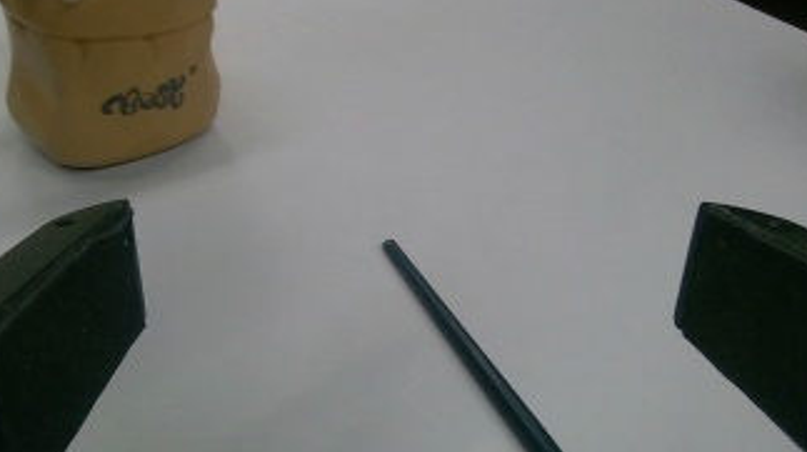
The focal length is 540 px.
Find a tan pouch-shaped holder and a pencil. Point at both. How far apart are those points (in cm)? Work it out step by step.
Tan pouch-shaped holder: at (116, 78), depth ≈ 19.4 cm
Pencil: at (513, 408), depth ≈ 17.3 cm
Offset in the image plane ≈ 17.6 cm
Depth offset = 19.4 - 17.3 = 2.1 cm
Distance = sqrt(offset in the image plane^2 + depth offset^2) = sqrt(17.6^2 + 2.1^2) = 17.7 cm
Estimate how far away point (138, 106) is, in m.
0.205
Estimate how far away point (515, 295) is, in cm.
21.2
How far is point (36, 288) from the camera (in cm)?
6.5
